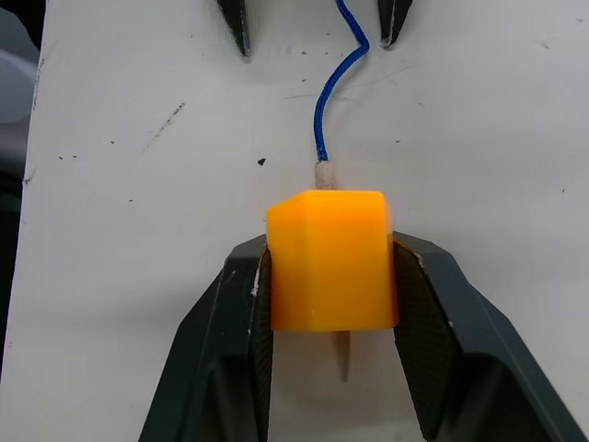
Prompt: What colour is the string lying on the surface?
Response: Blue

Prompt: Depth estimate for the yellow block at x=332, y=260, please. Report lengths in cm. Round it.
Response: 8

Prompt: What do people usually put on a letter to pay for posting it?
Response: A postage stamp

Prompt: How far back is point x=56, y=286 relative to point x=285, y=314, as seen by the camera (cm)? Round it.
Response: 2

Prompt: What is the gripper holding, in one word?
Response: Block

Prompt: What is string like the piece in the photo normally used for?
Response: Tying things together

Prompt: If I drew a straight line from the yellow block at x=332, y=260 to point x=246, y=211, how long would it be (cm)? Round it.
Response: 4

Prompt: Looking at this photo, what's the depth of point x=246, y=211 (cm)? Round it.
Response: 11

